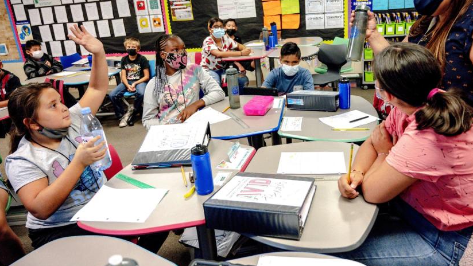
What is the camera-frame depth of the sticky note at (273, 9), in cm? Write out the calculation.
Edge pixels: (262, 7), (281, 7)
Physical span across the line of sight: about 32.0 cm
Span in pixels = 281 - 262 = 19 px
Focal length: about 320 px
Distance from the camera = focal length * physical span / span in pixels = 320 * 32.0 / 19 = 538.9 cm
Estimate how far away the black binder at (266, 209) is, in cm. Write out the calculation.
Edge pixels: (205, 201), (309, 212)
Physical span across the line of sight: about 35.0 cm
Span in pixels = sqrt((309 - 205)^2 + (212 - 201)^2) = 105 px
Distance from the camera = focal length * physical span / span in pixels = 320 * 35.0 / 105 = 106.7 cm
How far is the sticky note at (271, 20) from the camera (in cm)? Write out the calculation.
Edge pixels: (263, 22), (281, 22)
Physical span across the line of sight: about 31.1 cm
Span in pixels = 281 - 263 = 18 px
Distance from the camera = focal length * physical span / span in pixels = 320 * 31.1 / 18 = 552.9 cm
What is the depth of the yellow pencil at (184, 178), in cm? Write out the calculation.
Edge pixels: (181, 166), (186, 187)
Physical span across the line of sight: about 9.4 cm
Span in pixels = sqrt((186 - 181)^2 + (187 - 166)^2) = 22 px
Distance from the camera = focal length * physical span / span in pixels = 320 * 9.4 / 22 = 136.7 cm
